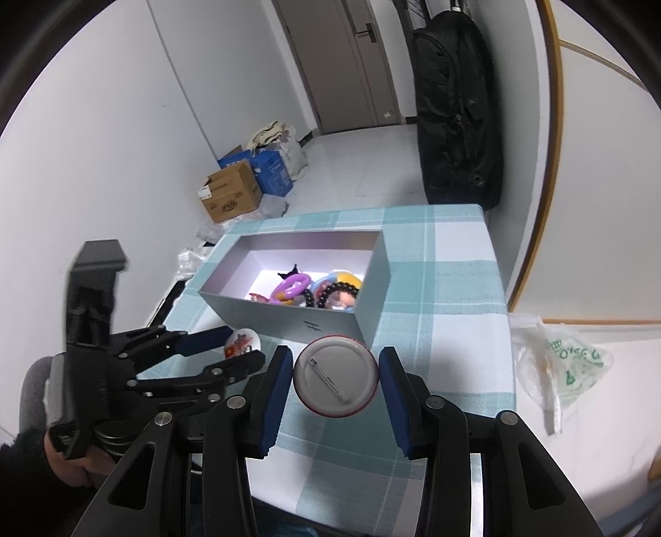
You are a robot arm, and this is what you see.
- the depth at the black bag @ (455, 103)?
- 304 millimeters
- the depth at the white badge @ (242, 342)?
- 258 millimeters
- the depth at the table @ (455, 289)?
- 237 millimeters
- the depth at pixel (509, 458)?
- 46 millimeters
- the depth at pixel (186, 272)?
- 1067 millimeters
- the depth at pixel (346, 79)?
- 1805 millimeters
